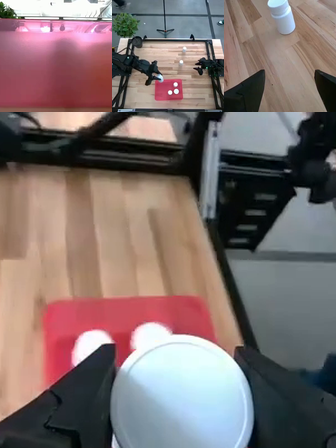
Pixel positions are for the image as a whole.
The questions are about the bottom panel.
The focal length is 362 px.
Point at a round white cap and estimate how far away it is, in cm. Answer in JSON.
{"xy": [181, 409], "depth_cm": 8.6}
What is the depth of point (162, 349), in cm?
9.2
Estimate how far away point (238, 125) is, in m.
2.558
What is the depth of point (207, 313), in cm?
42.9
